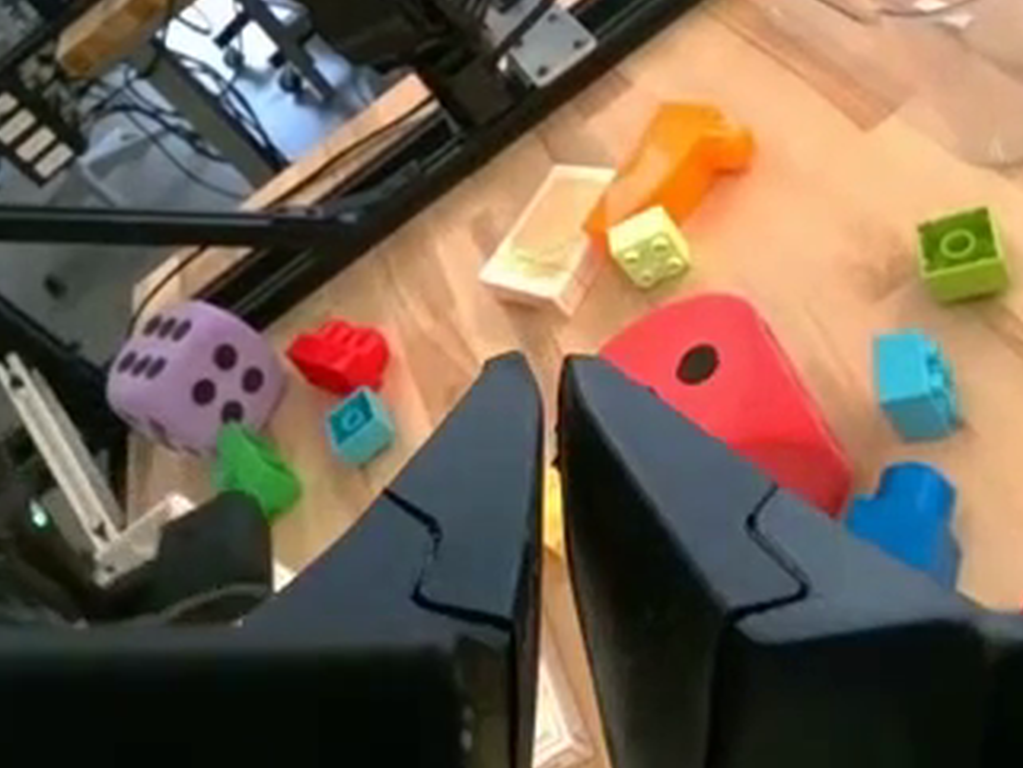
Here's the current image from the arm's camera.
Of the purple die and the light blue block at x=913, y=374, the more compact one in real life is the light blue block.
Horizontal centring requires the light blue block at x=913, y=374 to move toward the left.
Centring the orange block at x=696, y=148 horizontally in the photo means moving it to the left.
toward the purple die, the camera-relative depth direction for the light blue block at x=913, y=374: farther
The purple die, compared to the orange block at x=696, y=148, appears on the left side in the image.
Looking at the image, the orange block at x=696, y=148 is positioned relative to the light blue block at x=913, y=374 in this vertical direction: up.
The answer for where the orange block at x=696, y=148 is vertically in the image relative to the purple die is up.
